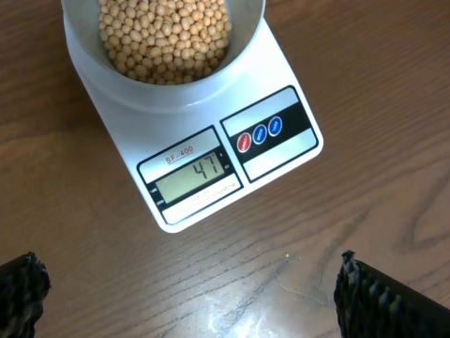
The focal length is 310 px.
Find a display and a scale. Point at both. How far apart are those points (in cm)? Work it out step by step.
Display: at (202, 170), depth ≈ 23.8 cm
Scale: at (204, 151), depth ≈ 23.7 cm
Difference across the image ≈ 1.5 cm
Depth difference = 23.8 - 23.7 = 0.1 cm
Straight-line distance = √(difference across the image² + depth difference²) = √(1.5² + 0.1²) = 1.5 cm
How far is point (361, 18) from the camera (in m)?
0.277
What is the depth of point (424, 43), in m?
0.281
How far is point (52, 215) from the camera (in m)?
0.243
